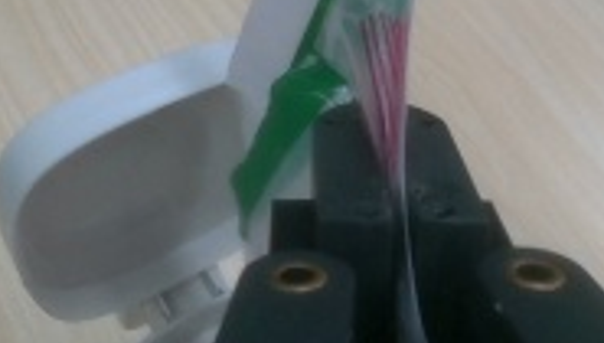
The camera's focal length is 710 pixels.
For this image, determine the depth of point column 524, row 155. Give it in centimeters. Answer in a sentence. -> From where the picture was taken, point column 524, row 155 is about 37.0 cm away.
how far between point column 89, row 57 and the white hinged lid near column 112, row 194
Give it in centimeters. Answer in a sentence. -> As the crow flies, point column 89, row 57 to the white hinged lid near column 112, row 194 is 22.6 cm.
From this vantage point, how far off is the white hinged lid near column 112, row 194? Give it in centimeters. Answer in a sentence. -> The camera is separated from the white hinged lid near column 112, row 194 by 15.0 cm.
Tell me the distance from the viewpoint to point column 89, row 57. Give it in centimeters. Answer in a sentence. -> From where the picture was taken, point column 89, row 57 is about 35.6 cm away.
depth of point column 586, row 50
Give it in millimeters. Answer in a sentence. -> Point column 586, row 50 lies at roughly 418 mm from the camera.
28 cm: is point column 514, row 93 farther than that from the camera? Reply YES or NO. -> YES
